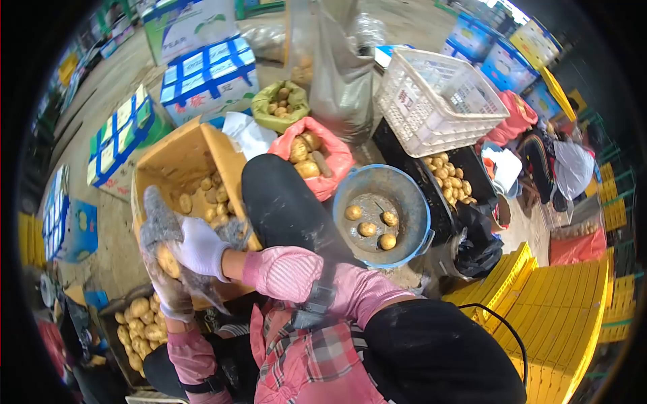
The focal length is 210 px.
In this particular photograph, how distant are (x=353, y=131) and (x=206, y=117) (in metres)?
0.686

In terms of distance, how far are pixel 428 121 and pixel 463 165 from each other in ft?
1.730

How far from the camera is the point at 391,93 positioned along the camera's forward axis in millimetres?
665

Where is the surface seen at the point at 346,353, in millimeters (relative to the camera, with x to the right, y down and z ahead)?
(15, 149, 193)

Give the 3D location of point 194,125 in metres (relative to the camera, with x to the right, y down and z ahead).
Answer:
(-0.436, -0.292, 0.499)

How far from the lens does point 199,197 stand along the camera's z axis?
0.800 metres

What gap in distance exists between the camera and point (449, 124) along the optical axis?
21.12 inches

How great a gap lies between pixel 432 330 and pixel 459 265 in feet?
1.947

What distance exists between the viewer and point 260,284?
0.873 feet

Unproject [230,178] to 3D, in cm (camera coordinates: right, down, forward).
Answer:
(-26.8, -10.4, 49.0)

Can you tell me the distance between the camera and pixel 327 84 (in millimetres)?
599

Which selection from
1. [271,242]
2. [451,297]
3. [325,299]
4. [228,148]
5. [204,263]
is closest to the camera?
[204,263]

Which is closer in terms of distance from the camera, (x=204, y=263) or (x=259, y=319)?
(x=204, y=263)

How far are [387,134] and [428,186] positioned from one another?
32.2 centimetres

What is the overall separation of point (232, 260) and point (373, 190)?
72.5cm

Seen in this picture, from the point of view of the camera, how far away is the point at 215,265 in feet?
0.821

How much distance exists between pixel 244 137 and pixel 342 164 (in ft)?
1.602

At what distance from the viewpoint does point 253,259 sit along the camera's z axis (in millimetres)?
270

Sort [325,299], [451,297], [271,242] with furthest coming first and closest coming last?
[451,297] → [271,242] → [325,299]

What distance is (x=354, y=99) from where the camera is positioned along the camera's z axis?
646 millimetres

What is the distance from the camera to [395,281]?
0.850 meters

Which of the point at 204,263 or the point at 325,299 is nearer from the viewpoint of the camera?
the point at 204,263

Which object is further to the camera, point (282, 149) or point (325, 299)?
point (282, 149)
